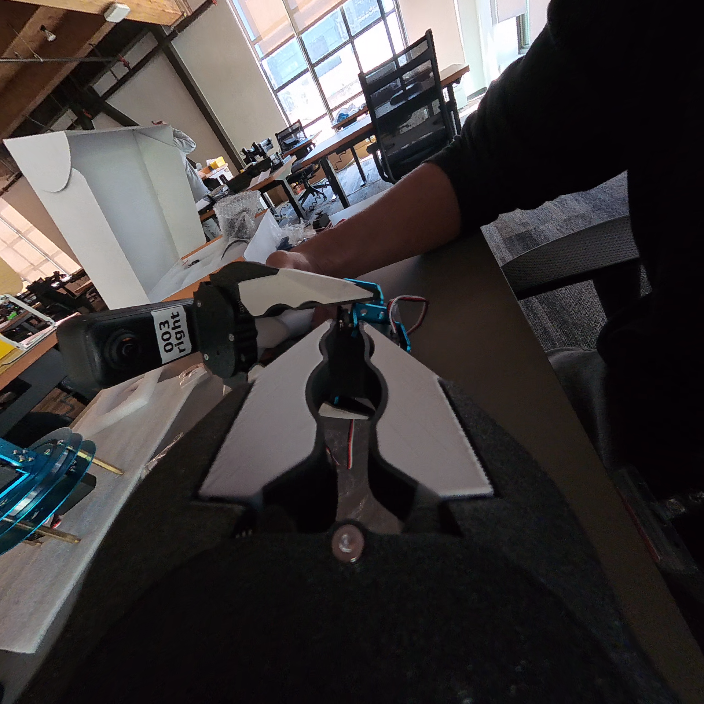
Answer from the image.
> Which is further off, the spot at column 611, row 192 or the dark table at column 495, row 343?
spot at column 611, row 192
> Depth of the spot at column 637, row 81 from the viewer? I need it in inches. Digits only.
8.0
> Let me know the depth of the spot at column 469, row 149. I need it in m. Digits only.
0.324
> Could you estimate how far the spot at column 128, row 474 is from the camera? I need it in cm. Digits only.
34.8
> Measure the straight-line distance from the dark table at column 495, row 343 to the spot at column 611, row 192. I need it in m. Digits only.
2.019
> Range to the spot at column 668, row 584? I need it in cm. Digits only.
21.0
